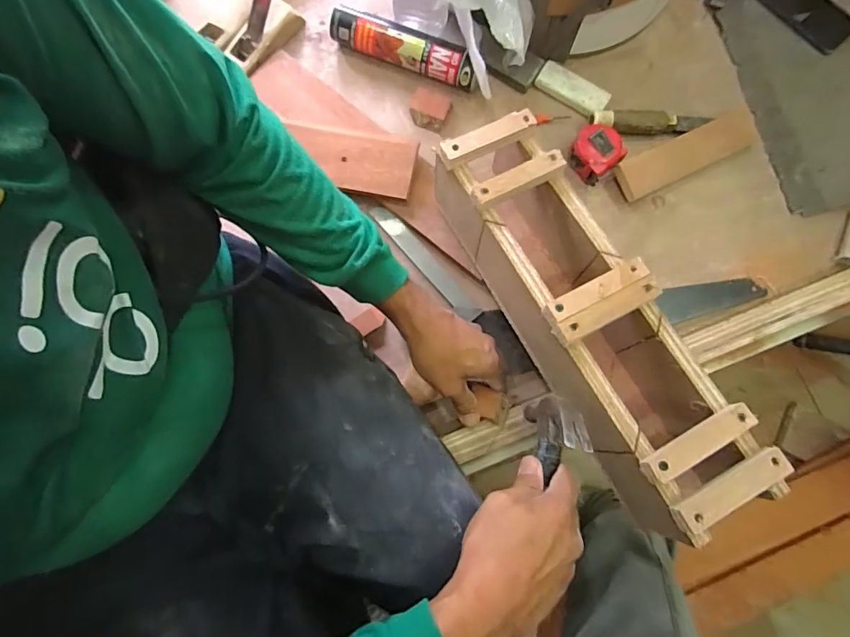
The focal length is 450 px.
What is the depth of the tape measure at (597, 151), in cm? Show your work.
Edge pixels: (573, 169), (616, 131)
True size ≈ 7.7 cm
Size in pixels = sqrt((616 - 573)^2 + (169 - 131)^2) = 57 px
Depth = focal length * true size / size in pixels = 450 * 7.7 / 57 = 60.8 cm
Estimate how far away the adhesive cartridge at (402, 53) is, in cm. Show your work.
Edge pixels: (330, 22), (474, 73)
True size ≈ 21.4 cm
Size in pixels = sqrt((474 - 330)^2 + (73 - 22)^2) = 153 px
Depth = focal length * true size / size in pixels = 450 * 21.4 / 153 = 62.9 cm
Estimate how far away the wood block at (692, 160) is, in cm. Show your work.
Edge pixels: (618, 185), (754, 123)
True size ≈ 20.0 cm
Size in pixels = sqrt((754 - 618)^2 + (185 - 123)^2) = 149 px
Depth = focal length * true size / size in pixels = 450 * 20.0 / 149 = 60.4 cm
